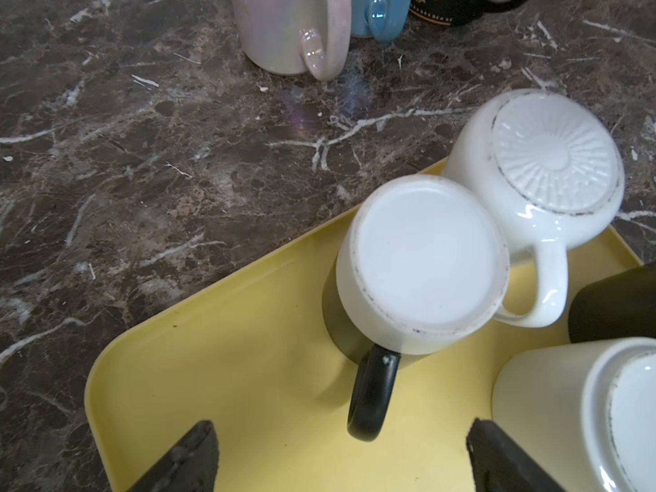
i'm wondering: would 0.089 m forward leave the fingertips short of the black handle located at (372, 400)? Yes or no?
No
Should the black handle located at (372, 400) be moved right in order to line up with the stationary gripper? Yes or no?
No
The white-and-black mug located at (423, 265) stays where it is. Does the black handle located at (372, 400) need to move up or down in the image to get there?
Up
